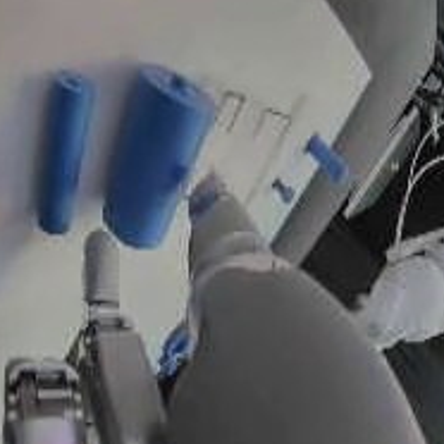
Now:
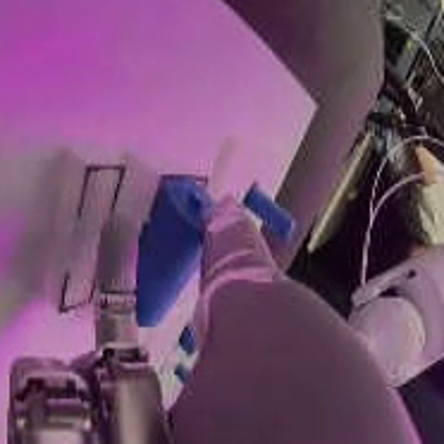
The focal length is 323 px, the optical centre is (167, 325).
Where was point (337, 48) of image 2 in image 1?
[394, 26]
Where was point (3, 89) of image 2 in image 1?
[178, 21]
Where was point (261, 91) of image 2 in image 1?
[330, 55]
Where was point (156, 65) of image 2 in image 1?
[266, 25]
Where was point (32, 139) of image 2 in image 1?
[186, 60]
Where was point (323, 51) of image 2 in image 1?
[381, 27]
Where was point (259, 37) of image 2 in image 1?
[334, 11]
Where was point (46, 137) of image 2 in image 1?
[194, 61]
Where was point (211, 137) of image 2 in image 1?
[291, 85]
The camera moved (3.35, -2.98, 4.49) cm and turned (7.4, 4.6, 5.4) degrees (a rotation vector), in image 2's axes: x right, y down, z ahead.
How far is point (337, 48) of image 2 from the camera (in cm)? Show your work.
Same point in image 1: (394, 26)
Lens distortion: too large to triangulate
Depth ≈ 24.1 cm
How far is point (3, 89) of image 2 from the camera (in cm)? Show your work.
Same point in image 1: (178, 21)
Lens distortion: too large to triangulate
Depth ≈ 7.6 cm
